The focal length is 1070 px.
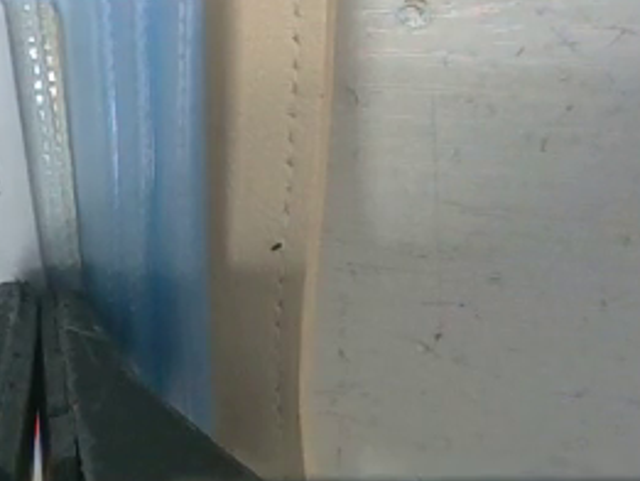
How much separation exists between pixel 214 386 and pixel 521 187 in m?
0.049

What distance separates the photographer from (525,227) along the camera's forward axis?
13.6cm

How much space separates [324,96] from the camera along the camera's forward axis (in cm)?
13.5

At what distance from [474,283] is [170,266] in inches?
1.49

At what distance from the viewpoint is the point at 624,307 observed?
0.138 meters

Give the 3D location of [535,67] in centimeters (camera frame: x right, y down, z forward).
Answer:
(2.3, -2.0, 12.9)

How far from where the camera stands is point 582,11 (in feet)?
0.411

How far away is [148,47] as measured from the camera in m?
0.129

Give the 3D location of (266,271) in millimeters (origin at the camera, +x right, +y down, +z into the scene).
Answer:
(-8, 4, 145)

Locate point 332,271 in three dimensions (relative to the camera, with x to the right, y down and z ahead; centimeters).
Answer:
(0.1, 0.4, 14.4)

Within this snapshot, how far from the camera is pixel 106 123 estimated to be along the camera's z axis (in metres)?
0.133

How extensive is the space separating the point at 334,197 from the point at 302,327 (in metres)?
0.019

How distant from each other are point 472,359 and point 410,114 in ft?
0.109

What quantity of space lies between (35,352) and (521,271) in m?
0.060

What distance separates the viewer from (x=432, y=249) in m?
0.140

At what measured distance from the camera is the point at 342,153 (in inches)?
5.40

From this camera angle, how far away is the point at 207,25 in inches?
5.28
